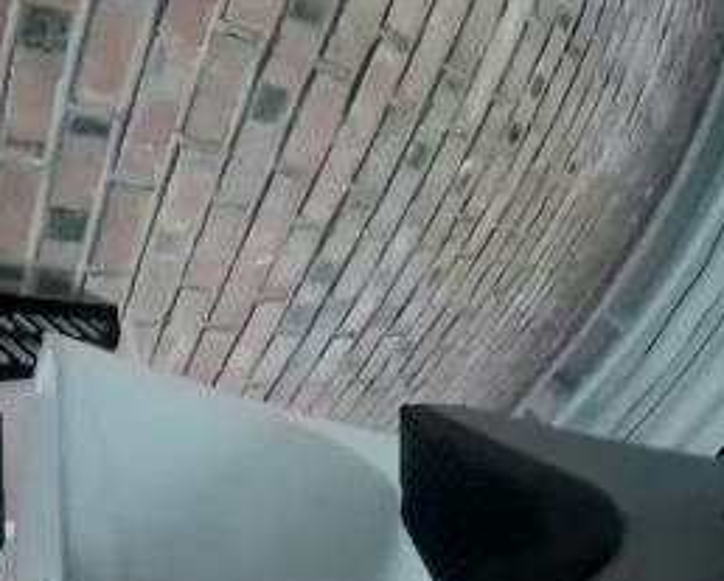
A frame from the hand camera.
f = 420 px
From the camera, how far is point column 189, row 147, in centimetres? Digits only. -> 37.6
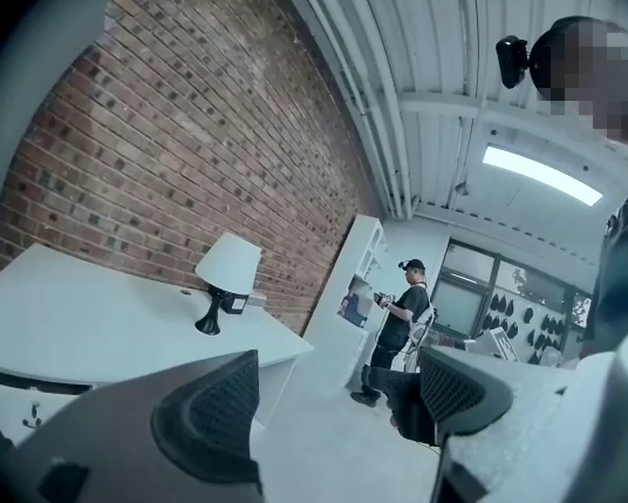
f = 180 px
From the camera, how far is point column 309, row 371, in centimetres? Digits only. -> 162.7
